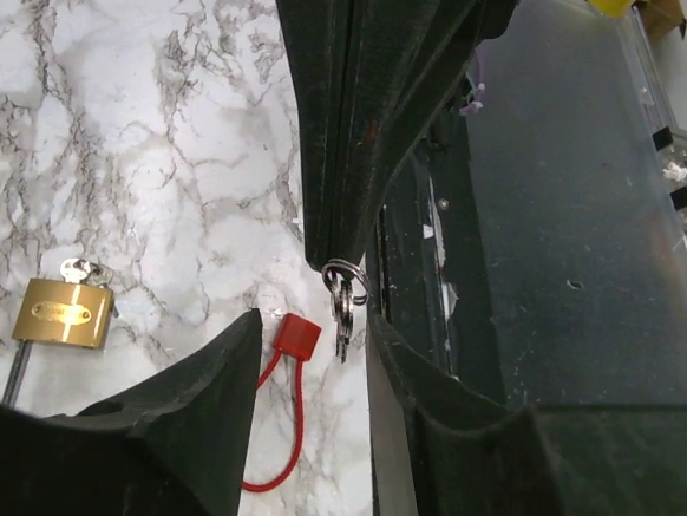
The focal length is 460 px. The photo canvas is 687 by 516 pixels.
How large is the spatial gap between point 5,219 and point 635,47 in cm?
101.1

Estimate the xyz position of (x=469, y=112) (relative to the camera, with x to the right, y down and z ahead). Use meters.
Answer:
(0.163, -0.188, 0.606)

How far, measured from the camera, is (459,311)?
48.4cm

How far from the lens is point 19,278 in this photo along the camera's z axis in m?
0.34

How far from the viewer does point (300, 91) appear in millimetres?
96

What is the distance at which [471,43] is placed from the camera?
13.3 cm

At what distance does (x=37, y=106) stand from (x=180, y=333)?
0.758 feet

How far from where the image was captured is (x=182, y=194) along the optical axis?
1.348 ft

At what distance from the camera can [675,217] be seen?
2.326ft

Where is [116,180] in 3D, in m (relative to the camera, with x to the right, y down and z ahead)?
(-0.195, -0.067, 0.392)

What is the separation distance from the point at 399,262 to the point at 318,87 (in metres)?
0.39

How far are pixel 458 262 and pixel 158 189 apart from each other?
0.31m

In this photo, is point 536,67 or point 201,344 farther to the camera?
point 536,67

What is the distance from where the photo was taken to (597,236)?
24.38 inches

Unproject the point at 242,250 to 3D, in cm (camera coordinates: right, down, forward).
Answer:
(-9.1, -0.6, 41.4)

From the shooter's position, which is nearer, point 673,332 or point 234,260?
point 234,260

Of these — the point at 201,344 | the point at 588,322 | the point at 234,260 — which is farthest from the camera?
the point at 588,322

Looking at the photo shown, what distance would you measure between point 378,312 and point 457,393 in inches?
14.41

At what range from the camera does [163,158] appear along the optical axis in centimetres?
41.6

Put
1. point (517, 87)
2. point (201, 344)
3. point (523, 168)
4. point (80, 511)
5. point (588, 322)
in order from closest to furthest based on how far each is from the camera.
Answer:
point (80, 511), point (201, 344), point (588, 322), point (523, 168), point (517, 87)

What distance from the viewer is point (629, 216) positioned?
2.181 ft

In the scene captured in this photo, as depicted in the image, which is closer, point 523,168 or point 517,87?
point 523,168

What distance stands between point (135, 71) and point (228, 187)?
144 millimetres
